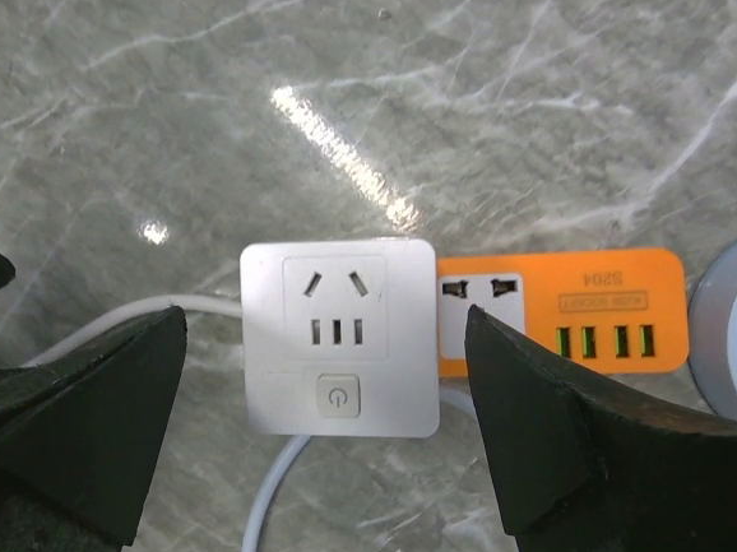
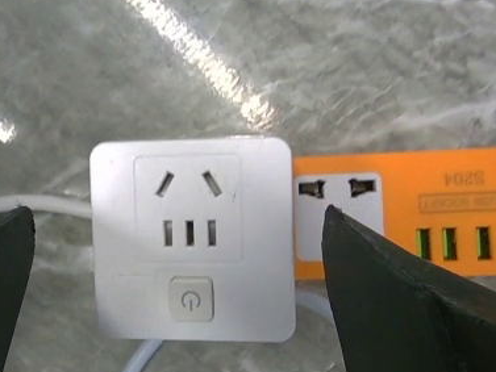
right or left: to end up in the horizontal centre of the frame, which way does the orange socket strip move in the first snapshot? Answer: Left.
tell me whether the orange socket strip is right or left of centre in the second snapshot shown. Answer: Right.
